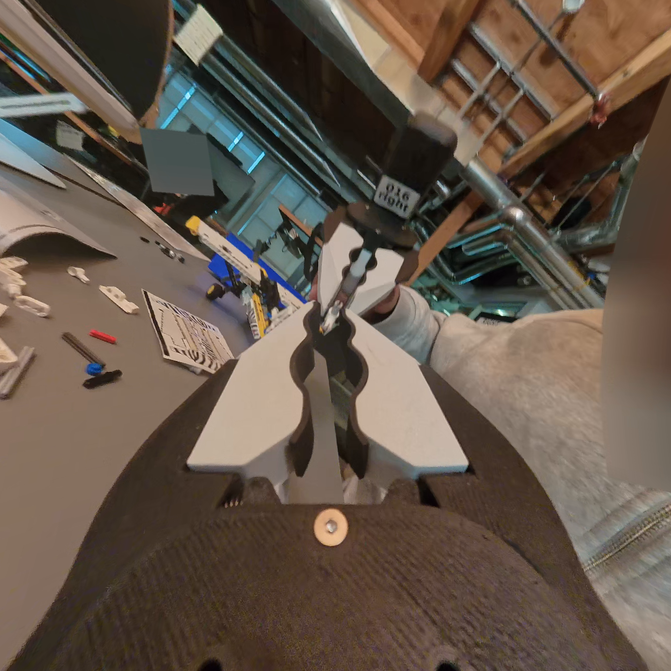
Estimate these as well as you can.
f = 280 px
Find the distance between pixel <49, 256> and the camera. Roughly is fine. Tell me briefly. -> The depth of pixel <49, 256> is 9 in.
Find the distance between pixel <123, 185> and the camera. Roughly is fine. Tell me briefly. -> The depth of pixel <123, 185> is 85 in.
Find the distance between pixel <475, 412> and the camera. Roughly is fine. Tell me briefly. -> The depth of pixel <475, 412> is 3 in.
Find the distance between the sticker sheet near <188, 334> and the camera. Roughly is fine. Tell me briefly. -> The depth of the sticker sheet near <188, 334> is 12 in.
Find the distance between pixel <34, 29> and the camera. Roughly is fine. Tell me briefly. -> The depth of pixel <34, 29> is 10 in.
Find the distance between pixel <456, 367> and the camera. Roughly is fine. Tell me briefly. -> The depth of pixel <456, 367> is 14 in.
